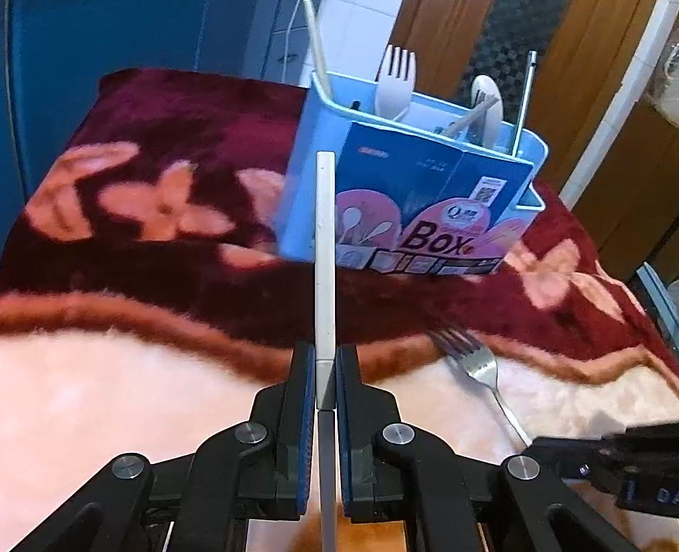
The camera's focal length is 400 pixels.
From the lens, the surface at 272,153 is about 34.7 cm away.
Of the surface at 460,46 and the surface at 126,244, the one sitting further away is the surface at 460,46.
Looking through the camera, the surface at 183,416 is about 16.7 cm away.
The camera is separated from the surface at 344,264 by 27.3 cm.
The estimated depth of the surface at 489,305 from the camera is 28.5 cm.
